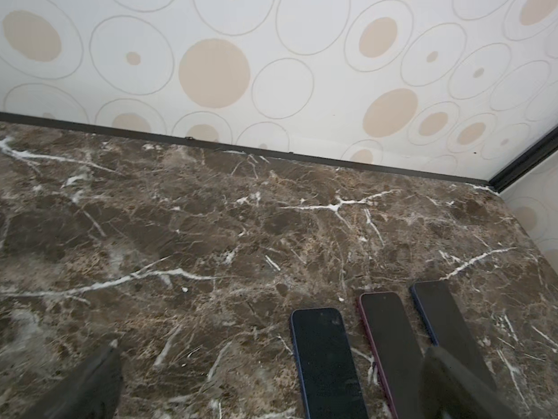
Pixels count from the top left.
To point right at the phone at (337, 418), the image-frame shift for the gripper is down.
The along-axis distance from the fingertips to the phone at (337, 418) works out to one hundred twenty-two millimetres.
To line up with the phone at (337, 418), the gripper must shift right.
